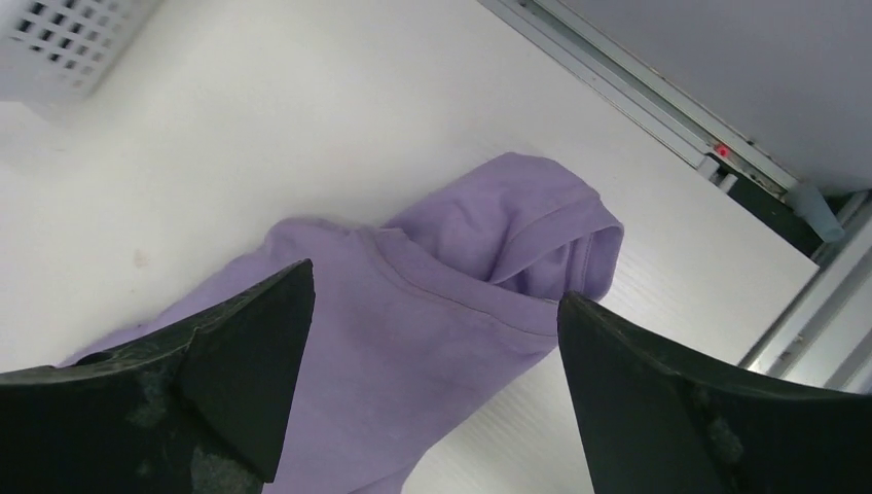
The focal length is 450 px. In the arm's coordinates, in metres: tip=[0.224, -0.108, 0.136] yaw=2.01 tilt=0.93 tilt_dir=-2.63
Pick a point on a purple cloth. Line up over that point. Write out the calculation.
Purple cloth: pixel (440, 285)
Going straight down, the gripper lands at: (450, 286)
Gap right in the image ~ -0.005 m
Gap up in the image ~ 0.001 m
Image right, in the arm's axes = (cos(yaw), sin(yaw)) = (cos(2.01), sin(2.01)) = (-0.425, 0.905)
Image up, in the arm's axes = (-sin(yaw), cos(yaw)) = (-0.905, -0.425)
Move = gap right * image right + gap up * image up = -0.005 * (-0.425, 0.905) + 0.001 * (-0.905, -0.425) = (0.001, -0.005) m
Goal = tip + move = (0.224, -0.108) + (0.001, -0.005) = (0.225, -0.113) m
Distance to move = sqrt(0.001**2 + (-0.005)**2) = 0.005 m
Lined up already (within 0.02 m)? 0.005 < 0.02, so yes
